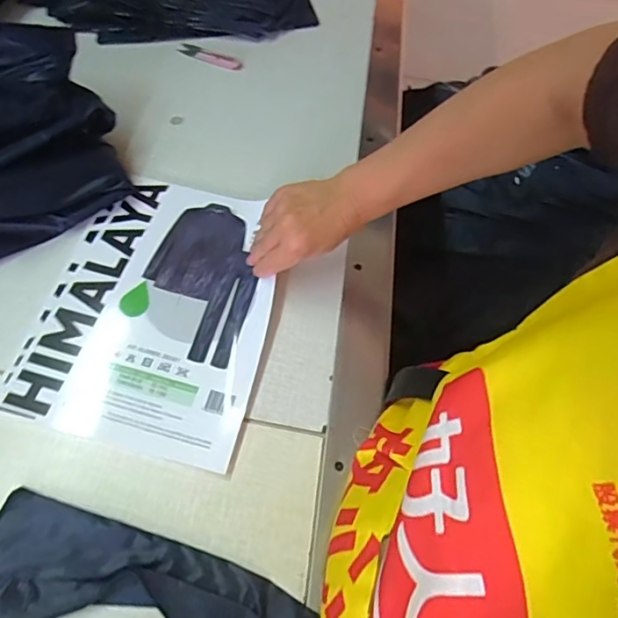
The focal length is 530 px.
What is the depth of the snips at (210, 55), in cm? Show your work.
Opposite edges: (179, 47), (243, 68)
Actual span ~ 9.9 cm
Apparent span = sqrt((243 - 179)**2 + (68 - 47)**2) = 67 px
Distance from the camera = focal length * actual span / apparent span = 530 * 9.9 / 67 = 78.3 cm
